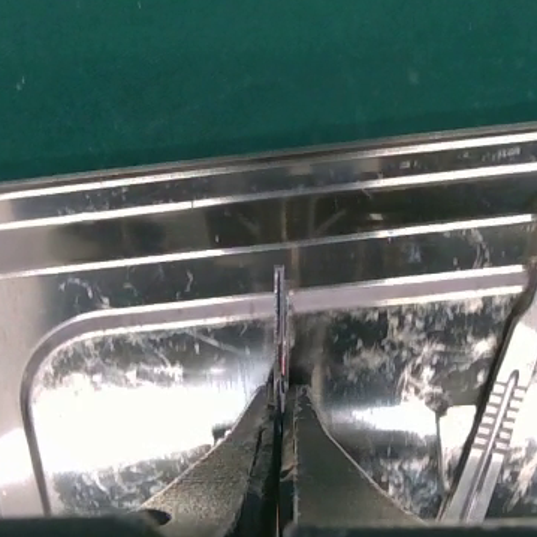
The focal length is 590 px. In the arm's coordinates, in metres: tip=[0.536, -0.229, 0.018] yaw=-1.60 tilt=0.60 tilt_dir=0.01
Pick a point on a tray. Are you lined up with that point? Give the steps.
Tray: at (51, 343)
Spot straight below the gripper: (288, 385)
Gap right in the picture ≈ -0.062 m
Gap up in the picture ≈ 0.010 m
Picture right, in the arm's axes = (cos(yaw), sin(yaw)) = (cos(-1.60), sin(-1.60)) = (-0.029, -1.000)
Picture up, in the arm's axes = (-sin(yaw), cos(yaw)) = (1.000, -0.029)
Move = gap right * picture right + gap up * picture up = -0.062 * (-0.029, -1.000) + 0.010 * (1.000, -0.029) = (0.012, 0.062) m
Goal = tip + move = (0.536, -0.229) + (0.012, 0.062) = (0.548, -0.167) m
Distance to move = sqrt(0.012^2 + 0.062^2) = 0.063 m
Lined up (within 0.02 m)? 0.063 >= 0.02, so no
